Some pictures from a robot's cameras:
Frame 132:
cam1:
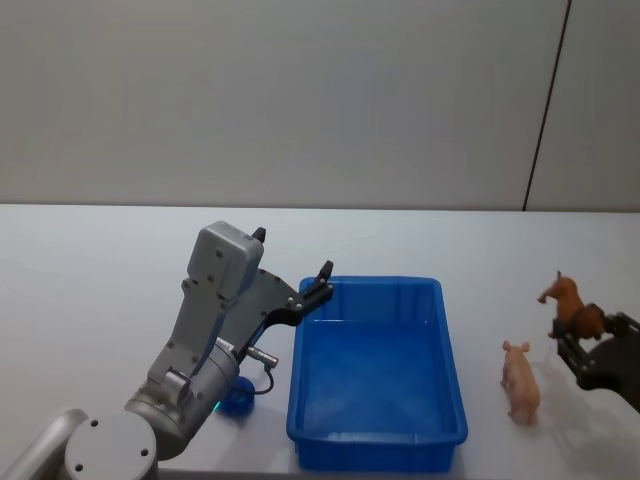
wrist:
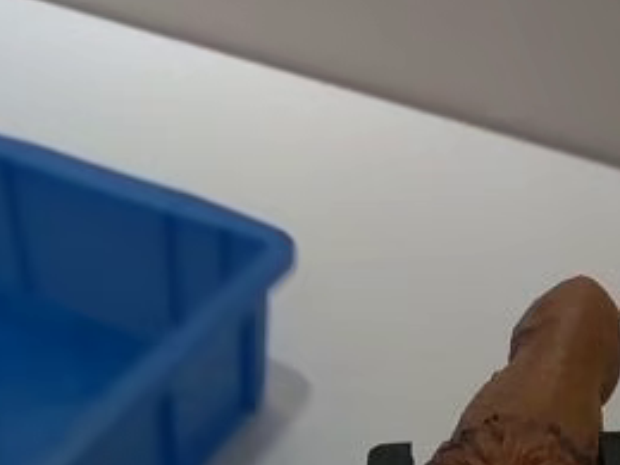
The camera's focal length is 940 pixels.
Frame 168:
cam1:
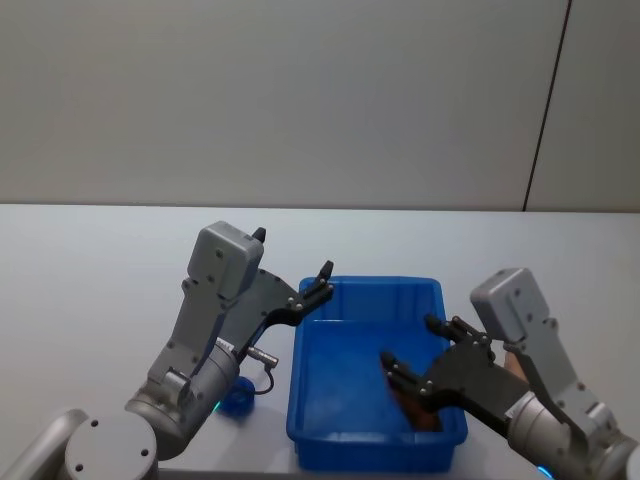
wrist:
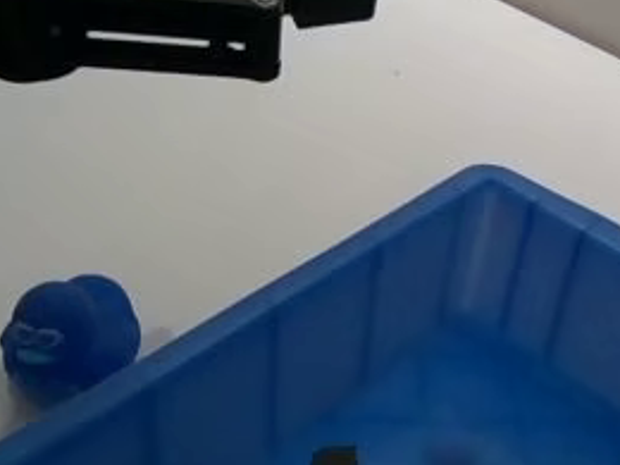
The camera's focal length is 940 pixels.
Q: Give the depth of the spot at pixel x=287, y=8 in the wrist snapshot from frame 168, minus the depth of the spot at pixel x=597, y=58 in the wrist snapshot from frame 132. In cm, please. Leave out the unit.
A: -35.1
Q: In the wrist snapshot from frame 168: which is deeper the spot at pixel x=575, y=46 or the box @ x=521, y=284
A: spot at pixel x=575, y=46
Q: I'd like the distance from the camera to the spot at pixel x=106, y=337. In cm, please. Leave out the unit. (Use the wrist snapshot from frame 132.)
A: 40.3
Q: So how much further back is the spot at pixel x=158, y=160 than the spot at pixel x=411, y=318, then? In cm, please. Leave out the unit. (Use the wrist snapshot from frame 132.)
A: 10.5
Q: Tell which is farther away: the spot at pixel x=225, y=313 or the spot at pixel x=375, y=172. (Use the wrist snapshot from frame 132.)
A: spot at pixel x=375, y=172
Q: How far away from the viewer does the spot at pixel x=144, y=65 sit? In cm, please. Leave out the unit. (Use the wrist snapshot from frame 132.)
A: 62.0
